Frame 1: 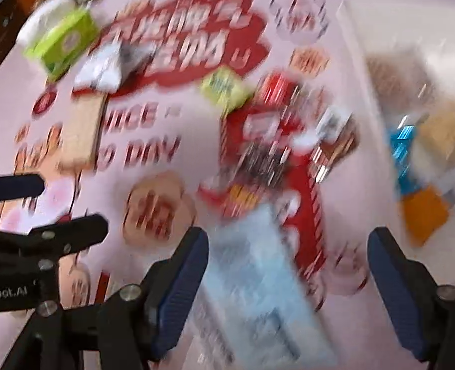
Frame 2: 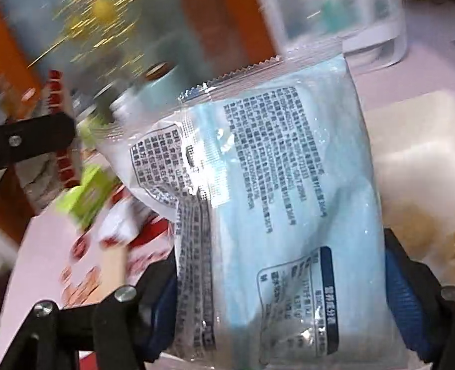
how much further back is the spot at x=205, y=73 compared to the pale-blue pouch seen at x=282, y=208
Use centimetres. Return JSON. {"result_cm": 71.7}
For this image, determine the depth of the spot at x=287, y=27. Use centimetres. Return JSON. {"result_cm": 52.0}
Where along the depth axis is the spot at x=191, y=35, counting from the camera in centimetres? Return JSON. {"result_cm": 73.2}
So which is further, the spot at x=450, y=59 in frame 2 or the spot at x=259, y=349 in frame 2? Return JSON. {"result": "spot at x=450, y=59 in frame 2"}
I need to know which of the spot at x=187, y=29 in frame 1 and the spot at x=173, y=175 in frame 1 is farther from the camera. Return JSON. {"result": "spot at x=187, y=29 in frame 1"}
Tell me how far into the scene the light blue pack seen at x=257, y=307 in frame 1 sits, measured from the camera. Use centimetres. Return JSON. {"result_cm": 22.3}
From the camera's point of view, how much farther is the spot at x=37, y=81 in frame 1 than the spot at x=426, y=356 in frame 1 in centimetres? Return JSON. {"result_cm": 43.7}
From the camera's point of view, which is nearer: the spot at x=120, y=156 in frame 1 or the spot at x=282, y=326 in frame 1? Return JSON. {"result": "spot at x=282, y=326 in frame 1"}
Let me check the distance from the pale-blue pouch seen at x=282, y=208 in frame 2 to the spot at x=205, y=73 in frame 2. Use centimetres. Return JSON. {"result_cm": 78.8}
